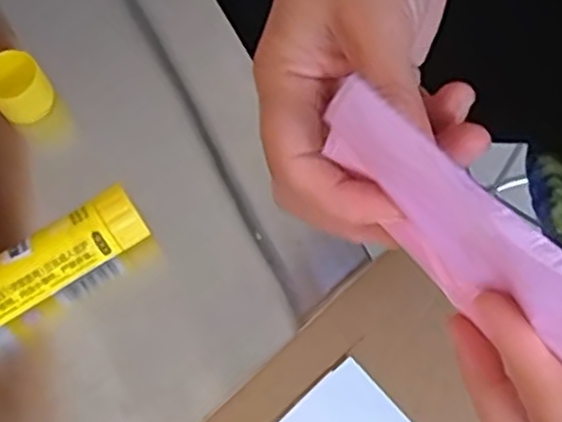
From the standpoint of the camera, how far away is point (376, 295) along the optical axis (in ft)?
1.19

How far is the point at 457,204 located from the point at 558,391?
0.06 meters

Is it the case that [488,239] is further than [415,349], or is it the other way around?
[415,349]

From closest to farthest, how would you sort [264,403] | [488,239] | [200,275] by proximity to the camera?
[488,239] → [264,403] → [200,275]

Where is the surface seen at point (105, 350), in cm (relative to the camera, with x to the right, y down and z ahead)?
(-8.6, 6.9, 36.8)

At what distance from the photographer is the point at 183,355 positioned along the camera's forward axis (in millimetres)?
363

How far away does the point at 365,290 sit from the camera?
1.192 ft

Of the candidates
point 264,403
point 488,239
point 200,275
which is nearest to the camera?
point 488,239

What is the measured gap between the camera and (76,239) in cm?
35.6

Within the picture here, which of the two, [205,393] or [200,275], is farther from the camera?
[200,275]

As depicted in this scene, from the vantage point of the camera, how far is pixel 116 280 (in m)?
0.39

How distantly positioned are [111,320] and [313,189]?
0.19m

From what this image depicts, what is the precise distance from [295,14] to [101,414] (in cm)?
21.5

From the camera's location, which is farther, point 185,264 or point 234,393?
point 185,264

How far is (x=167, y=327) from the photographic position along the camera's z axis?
0.37 meters

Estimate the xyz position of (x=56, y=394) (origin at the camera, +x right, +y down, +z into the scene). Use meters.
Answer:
(-0.108, 0.089, 0.362)

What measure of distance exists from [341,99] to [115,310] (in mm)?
219

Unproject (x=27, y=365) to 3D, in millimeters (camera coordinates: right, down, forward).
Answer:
(-131, 81, 388)

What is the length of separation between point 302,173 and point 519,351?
84 millimetres

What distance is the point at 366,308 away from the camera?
1.179 feet

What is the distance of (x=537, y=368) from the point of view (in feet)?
0.64

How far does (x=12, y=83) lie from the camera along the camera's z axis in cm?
41.1
